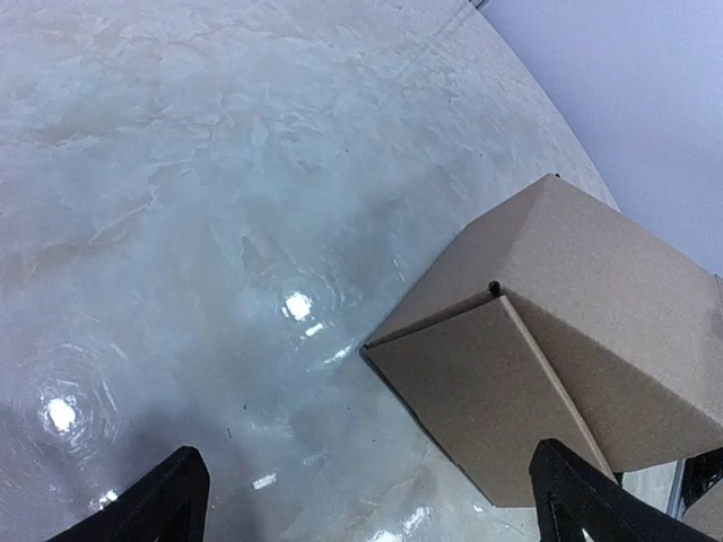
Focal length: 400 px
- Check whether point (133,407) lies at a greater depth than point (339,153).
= No
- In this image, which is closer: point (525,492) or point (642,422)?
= point (642,422)
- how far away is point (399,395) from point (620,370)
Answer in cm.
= 8.6
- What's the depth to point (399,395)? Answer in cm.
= 15.3
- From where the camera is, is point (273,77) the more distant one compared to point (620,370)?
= Yes
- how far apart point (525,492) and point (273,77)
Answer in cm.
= 23.0
